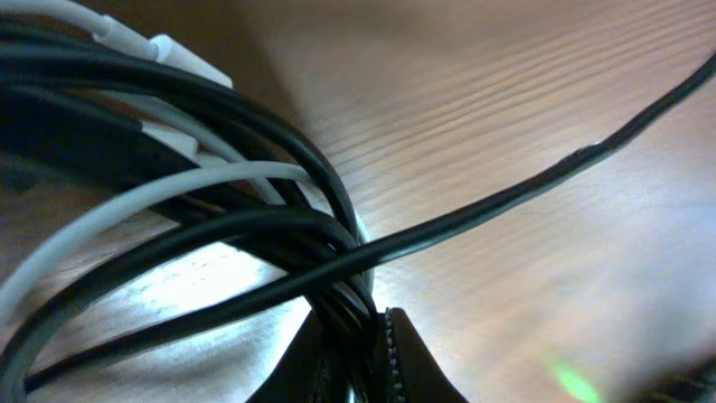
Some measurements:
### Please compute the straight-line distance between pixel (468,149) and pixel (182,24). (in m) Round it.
0.10 m

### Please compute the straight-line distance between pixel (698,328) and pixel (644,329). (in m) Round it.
0.11 m

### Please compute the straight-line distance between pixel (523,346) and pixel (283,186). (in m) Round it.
0.19 m

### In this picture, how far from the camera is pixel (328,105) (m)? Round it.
I'd say 0.11 m.

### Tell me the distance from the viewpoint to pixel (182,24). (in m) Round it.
Approximately 0.09 m.

